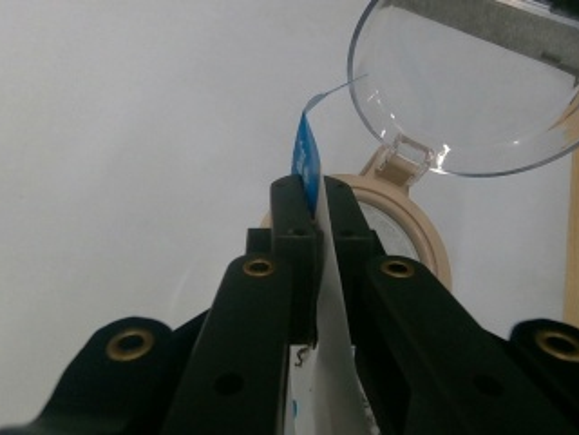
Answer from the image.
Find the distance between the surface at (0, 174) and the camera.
Approximately 0.234 meters.
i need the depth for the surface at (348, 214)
Approximately 0.099 meters.
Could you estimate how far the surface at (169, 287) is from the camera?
Approximately 0.228 meters.
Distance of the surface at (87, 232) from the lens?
Approximately 0.230 meters.
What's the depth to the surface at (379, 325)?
Approximately 0.072 meters.
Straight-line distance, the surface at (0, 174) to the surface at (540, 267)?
Approximately 0.358 meters.
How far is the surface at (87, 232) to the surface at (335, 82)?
Approximately 0.204 meters.
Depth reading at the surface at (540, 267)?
Approximately 0.275 meters.
